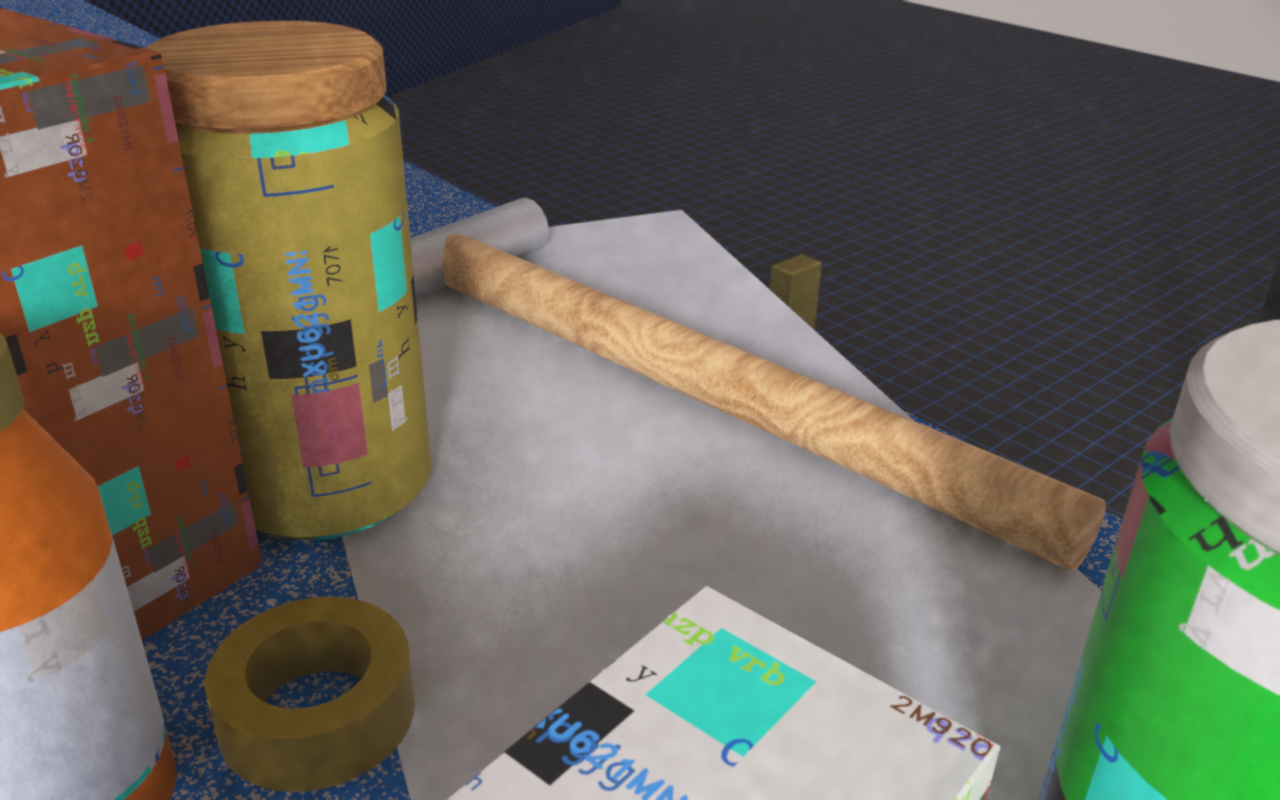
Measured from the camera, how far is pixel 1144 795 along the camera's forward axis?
0.197 m

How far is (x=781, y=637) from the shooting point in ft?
0.780

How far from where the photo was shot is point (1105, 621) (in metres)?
0.206

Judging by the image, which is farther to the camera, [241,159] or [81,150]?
[241,159]

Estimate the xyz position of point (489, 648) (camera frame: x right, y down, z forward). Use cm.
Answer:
(-4.4, 7.2, 32.8)

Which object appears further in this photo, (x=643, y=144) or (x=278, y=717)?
(x=643, y=144)

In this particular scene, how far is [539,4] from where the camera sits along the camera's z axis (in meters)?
4.575

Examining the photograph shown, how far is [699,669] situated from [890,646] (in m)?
0.121

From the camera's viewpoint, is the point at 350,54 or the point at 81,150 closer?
the point at 81,150

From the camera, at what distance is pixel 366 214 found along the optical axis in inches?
12.59

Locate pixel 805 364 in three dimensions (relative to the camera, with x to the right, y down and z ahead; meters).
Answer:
(0.070, -0.015, 0.476)

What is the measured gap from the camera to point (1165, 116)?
3.870m

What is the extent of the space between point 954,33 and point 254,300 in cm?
500.4

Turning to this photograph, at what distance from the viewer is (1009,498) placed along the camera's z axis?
1.184 feet

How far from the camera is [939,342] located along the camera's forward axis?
7.955 ft

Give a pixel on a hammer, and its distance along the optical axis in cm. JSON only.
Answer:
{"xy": [757, 388], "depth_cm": 41.7}

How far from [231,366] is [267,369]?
11 millimetres

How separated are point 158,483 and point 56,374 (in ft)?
0.155
